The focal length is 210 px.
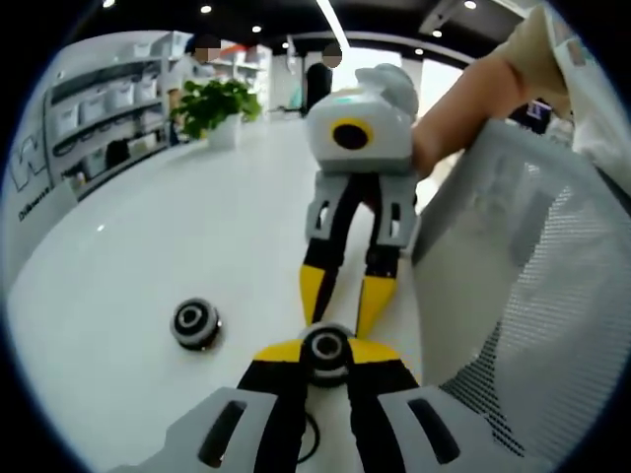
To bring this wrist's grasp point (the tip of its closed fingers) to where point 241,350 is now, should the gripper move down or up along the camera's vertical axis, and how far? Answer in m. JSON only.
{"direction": "down", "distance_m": 0.021}

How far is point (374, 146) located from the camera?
126 mm

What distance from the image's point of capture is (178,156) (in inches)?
26.28

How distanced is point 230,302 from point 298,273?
70 mm

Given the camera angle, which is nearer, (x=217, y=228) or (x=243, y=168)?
(x=217, y=228)

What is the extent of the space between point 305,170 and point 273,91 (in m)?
4.798

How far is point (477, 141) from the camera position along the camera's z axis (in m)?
0.173

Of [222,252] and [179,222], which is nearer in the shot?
[222,252]

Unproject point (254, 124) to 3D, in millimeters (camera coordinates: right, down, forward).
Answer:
(-494, -865, 1307)

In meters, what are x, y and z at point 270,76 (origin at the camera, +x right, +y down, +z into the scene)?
(-1.154, -3.711, 3.493)

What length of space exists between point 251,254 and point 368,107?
0.178 metres

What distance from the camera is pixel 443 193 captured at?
0.223 metres

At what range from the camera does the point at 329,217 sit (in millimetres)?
161

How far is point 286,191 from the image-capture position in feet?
1.122

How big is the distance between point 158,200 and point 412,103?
465 mm

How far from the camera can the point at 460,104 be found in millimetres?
160

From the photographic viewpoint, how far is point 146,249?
0.214m

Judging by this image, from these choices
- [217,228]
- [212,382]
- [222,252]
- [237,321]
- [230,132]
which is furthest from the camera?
[230,132]

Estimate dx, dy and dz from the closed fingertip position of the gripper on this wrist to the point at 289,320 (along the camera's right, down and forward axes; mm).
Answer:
(-30, 3, 41)

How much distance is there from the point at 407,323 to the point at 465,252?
0.103m

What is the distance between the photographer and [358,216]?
0.930 ft

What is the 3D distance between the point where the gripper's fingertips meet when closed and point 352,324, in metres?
0.045

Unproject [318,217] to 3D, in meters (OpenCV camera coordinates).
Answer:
(-0.003, -0.020, 0.167)

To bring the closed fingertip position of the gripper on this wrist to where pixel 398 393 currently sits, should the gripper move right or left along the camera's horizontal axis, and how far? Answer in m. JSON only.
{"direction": "right", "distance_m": 0.022}

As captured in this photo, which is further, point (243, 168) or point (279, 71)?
point (279, 71)

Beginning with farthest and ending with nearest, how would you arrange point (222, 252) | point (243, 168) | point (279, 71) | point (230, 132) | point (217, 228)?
point (279, 71), point (230, 132), point (243, 168), point (217, 228), point (222, 252)
